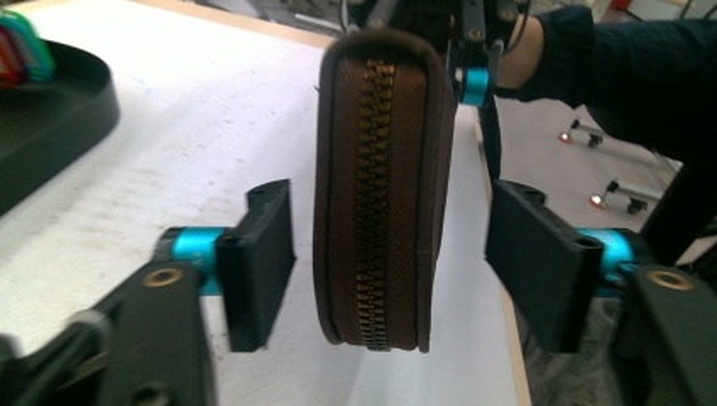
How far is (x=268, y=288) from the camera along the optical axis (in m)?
0.087

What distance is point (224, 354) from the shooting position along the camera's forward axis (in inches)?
6.58

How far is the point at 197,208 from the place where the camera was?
0.230 metres

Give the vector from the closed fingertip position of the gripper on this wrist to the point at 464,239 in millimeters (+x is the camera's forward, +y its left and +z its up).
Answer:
(142, -64, -18)

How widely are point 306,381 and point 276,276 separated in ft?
0.312

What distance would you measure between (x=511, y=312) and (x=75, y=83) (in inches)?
14.68

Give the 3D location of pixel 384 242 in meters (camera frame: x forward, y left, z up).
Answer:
(0.105, -0.007, -0.011)

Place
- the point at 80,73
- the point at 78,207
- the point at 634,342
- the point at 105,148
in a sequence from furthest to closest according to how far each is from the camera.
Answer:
the point at 80,73, the point at 105,148, the point at 78,207, the point at 634,342

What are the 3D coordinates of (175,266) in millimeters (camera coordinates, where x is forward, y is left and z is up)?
(73, 37, -13)

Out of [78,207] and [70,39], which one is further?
[70,39]

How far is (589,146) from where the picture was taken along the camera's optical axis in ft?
6.357

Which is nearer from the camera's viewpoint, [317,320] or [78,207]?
[317,320]

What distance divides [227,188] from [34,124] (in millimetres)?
150

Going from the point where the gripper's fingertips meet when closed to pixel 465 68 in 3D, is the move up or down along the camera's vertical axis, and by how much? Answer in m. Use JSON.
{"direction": "up", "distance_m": 0.071}

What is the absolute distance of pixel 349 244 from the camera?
0.107 m

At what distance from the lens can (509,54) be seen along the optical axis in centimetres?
28.2

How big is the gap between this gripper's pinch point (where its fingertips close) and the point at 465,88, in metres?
0.092

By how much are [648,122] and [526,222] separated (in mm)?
318

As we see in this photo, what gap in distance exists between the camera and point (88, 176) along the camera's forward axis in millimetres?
233

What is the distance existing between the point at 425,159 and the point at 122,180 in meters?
0.219

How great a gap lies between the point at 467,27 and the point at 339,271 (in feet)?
0.451

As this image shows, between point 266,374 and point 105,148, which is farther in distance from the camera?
point 105,148

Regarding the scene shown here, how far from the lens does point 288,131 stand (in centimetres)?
31.5

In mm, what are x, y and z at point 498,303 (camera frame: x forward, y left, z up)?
(219, -83, -60)

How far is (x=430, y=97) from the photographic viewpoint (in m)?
0.096

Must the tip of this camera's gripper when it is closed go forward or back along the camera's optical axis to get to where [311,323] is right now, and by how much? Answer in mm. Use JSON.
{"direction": "forward", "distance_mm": 74}

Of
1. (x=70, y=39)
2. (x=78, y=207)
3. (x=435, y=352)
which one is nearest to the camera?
(x=435, y=352)
